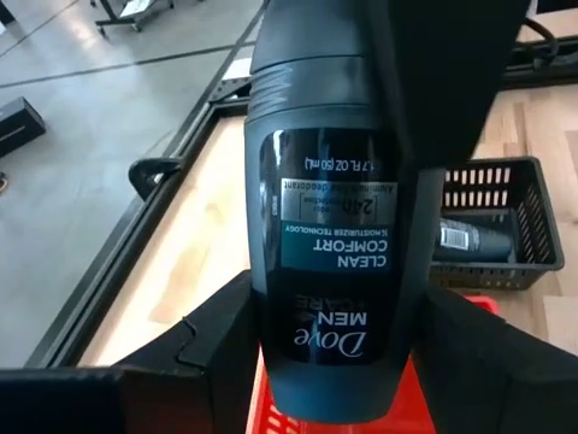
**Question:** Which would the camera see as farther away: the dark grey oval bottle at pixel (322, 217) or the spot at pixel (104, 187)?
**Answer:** The spot at pixel (104, 187)

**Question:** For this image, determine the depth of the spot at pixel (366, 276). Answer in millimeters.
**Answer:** Approximately 80 millimeters

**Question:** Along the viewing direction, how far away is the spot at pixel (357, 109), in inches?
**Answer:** Approximately 2.9 inches

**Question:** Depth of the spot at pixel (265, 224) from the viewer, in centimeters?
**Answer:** Approximately 8.5 centimeters

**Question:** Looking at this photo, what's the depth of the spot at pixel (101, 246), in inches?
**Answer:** Approximately 76.7 inches

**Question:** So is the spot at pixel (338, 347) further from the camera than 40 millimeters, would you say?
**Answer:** Yes

